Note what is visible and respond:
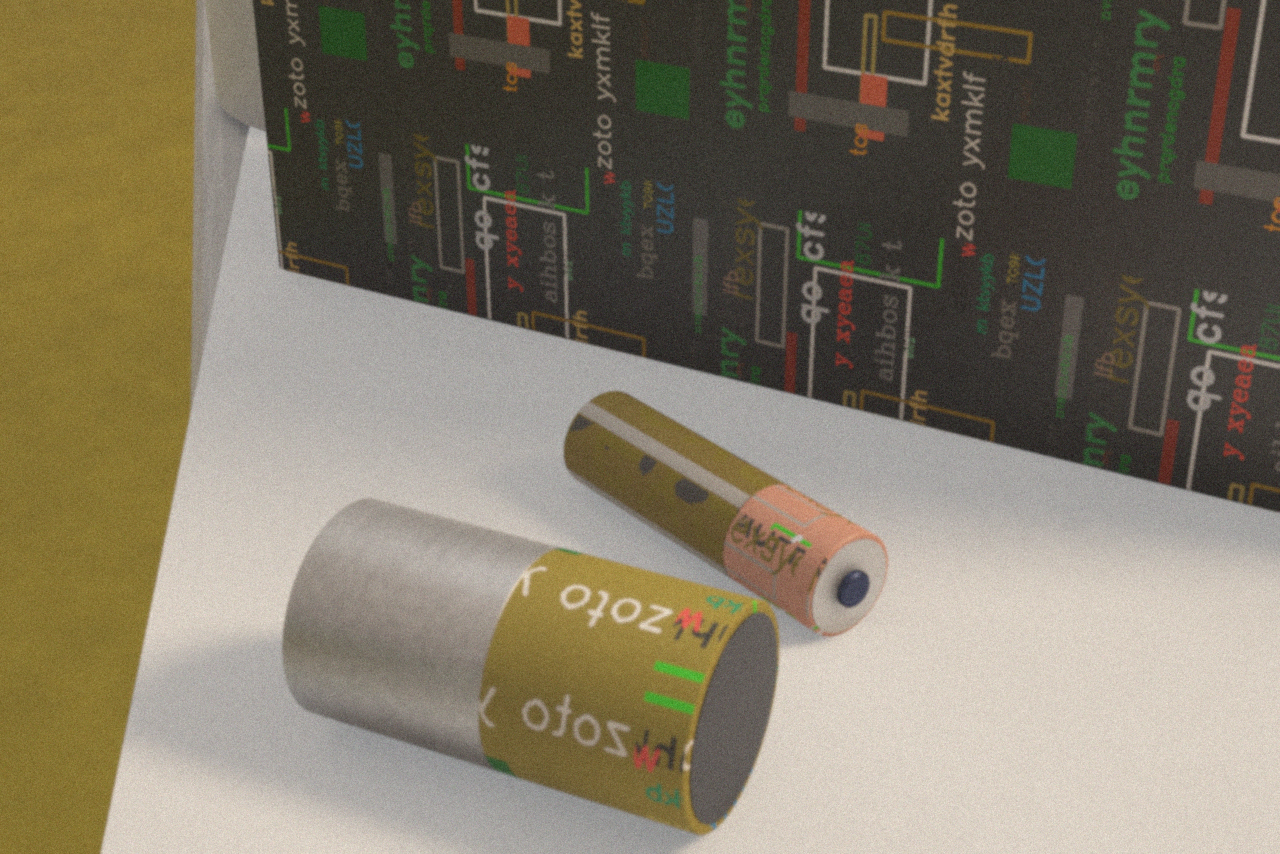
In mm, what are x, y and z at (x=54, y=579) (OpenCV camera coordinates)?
(-458, 119, 1511)

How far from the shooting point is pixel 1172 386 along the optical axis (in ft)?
0.88

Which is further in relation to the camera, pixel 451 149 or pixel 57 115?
pixel 57 115

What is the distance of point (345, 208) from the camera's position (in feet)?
1.08

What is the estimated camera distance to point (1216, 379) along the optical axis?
26.5 cm

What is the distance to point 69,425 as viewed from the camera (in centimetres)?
173.2

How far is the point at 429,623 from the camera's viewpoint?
208 mm

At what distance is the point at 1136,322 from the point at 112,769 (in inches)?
45.21

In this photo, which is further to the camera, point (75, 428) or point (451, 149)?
point (75, 428)

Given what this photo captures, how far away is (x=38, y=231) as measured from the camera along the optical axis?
212.4cm

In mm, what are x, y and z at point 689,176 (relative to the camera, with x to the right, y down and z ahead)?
(7, -38, 292)

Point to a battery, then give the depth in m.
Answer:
[534, 661], 0.203 m

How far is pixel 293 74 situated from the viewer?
0.32 metres

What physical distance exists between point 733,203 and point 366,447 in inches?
2.60

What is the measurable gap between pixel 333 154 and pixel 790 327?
86 mm

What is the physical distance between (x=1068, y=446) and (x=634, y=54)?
0.09m

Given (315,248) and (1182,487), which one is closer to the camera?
(1182,487)

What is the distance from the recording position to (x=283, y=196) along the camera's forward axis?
33.5cm
